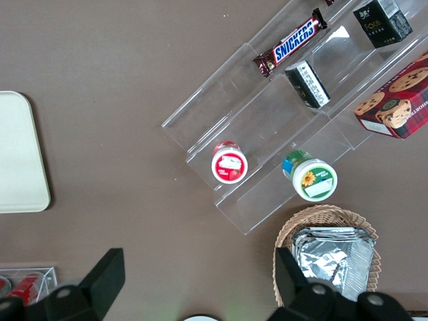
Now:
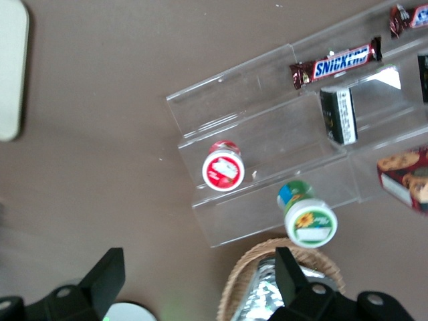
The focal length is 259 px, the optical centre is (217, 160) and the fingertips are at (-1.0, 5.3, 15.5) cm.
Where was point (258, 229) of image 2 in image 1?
[278, 204]
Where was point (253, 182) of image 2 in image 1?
[258, 166]
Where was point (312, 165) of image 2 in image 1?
[302, 134]
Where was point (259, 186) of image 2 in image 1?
[265, 168]
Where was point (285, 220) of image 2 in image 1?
[293, 185]
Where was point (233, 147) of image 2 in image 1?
[231, 144]
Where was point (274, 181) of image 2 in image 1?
[276, 159]
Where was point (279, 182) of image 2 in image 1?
[280, 159]
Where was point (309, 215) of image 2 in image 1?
[310, 173]
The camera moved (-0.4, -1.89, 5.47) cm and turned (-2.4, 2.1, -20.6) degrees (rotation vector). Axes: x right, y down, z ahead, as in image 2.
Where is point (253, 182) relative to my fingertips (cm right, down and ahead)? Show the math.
Match in image 1: (258, 166)
Lens distortion: small
Corrected for the turn = (258, 166) rotated by (2.4, -2.1, 20.6) degrees = (246, 168)
Disparity in y = 168 - 182 = -14 px
Pixels from centre = 168 - 160 = 8 px
Depth = (focal length · move down - pixels from centre · move ahead) / disparity = (259 · (-1.89) - 8 · 5.47) / (-14) = (-489.51 - 43.76) / (-14) = -533.27 / (-14) = 38.1 cm
Right of the camera = (x - centre x) · depth / focal length = (253 - 217) · 38.1 / 259 = 5.3 cm
Down from the camera = (y - centre y) · depth / focal length = (182 - 160) · 38.1 / 259 = 3.2 cm
Offset = (right, down, depth) - fingertips = (5.3, 3.2, 38.1) - (-1.0, 5.3, 15.5) = (6.3, -2.1, 22.6) cm
Is that point where the fingertips would close? no
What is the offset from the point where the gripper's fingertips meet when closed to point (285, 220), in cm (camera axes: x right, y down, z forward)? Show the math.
Match in image 1: (293, 185)
Lens distortion: small
Corrected for the turn = (293, 185) rotated by (2.4, -2.1, 20.6) degrees = (271, 197)
Disparity in y = 197 - 220 = -23 px
Pixels from centre = 197 - 160 = 37 px
Depth = (focal length · move down - pixels from centre · move ahead) / disparity = (259 · (-1.89) - 37 · 5.47) / (-23) = (-489.51 - 202.39) / (-23) = -691.9 / (-23) = 30.1 cm
Right of the camera = (x - centre x) · depth / focal length = (285 - 217) · 30.1 / 259 = 7.9 cm
Down from the camera = (y - centre y) · depth / focal length = (220 - 160) · 30.1 / 259 = 7.0 cm
Offset = (right, down, depth) - fingertips = (7.9, 7.0, 30.1) - (-1.0, 5.3, 15.5) = (8.9, 1.7, 14.6) cm
Is that point where the fingertips would close? no
